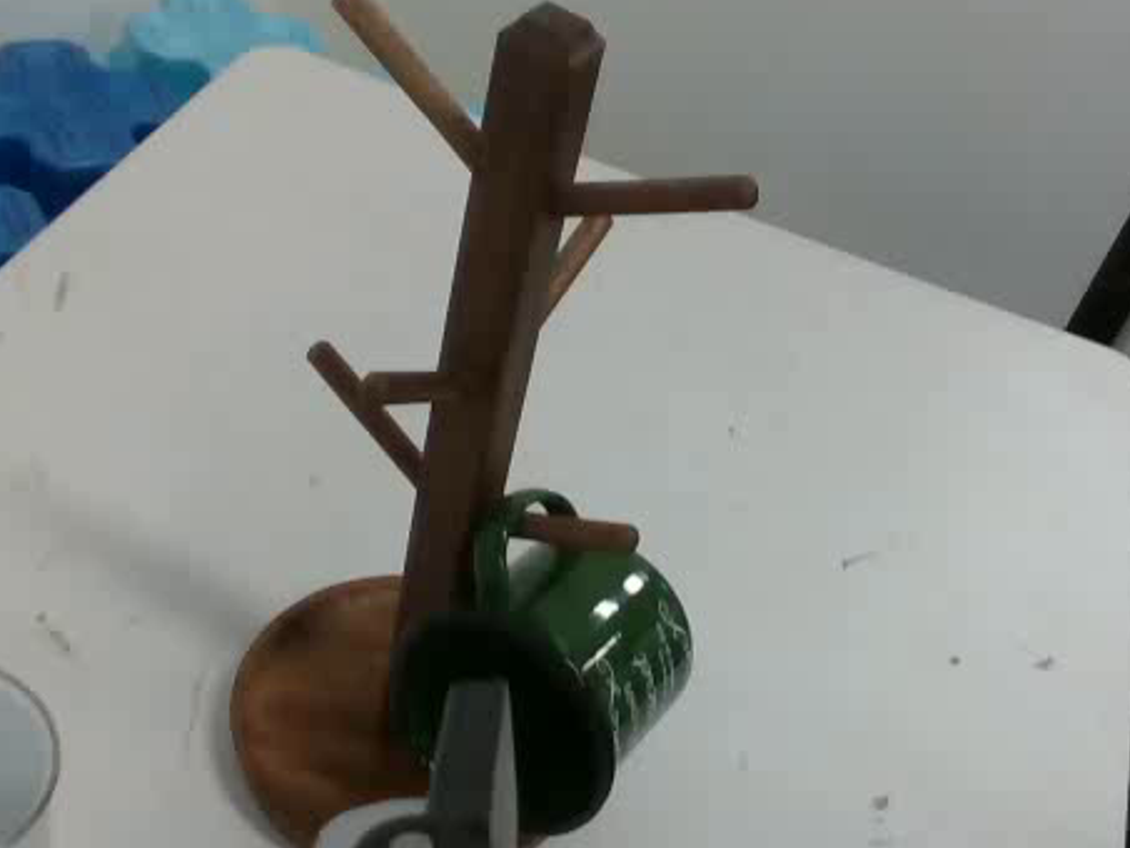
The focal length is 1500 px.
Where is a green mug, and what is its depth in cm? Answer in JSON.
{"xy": [584, 632], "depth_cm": 50.2}
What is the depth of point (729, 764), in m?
0.642
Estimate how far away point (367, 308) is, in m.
0.803
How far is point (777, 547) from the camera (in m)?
0.742
